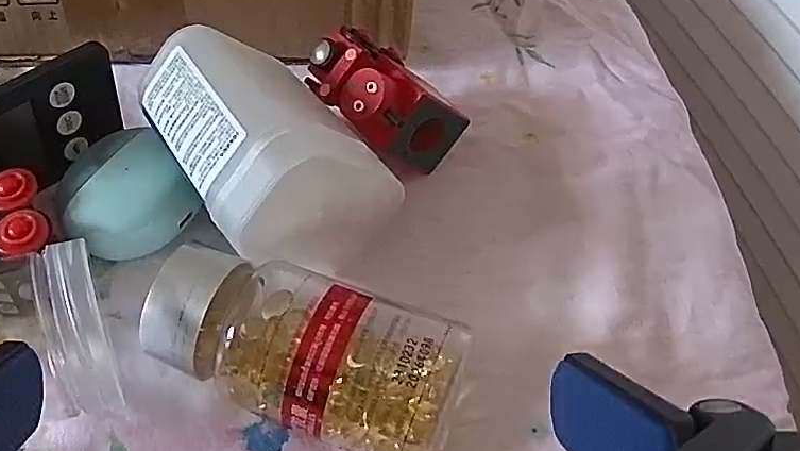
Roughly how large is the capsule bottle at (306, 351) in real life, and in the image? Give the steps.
True size ≈ 9.2 cm
Edge pixels: (147, 294), (450, 404)
Size in pixels = sqrt((450 - 147)^2 + (404 - 294)^2) = 322 px
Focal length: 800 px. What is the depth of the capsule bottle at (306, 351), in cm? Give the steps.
Distance = focal length * true size / size in pixels = 800 * 9.2 / 322 = 22.9 cm
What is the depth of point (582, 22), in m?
0.372
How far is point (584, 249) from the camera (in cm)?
28.1
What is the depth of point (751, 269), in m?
0.484
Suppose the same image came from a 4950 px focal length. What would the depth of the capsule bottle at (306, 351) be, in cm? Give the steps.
Distance = focal length * true size / size in pixels = 4950 * 9.2 / 322 = 141.4 cm
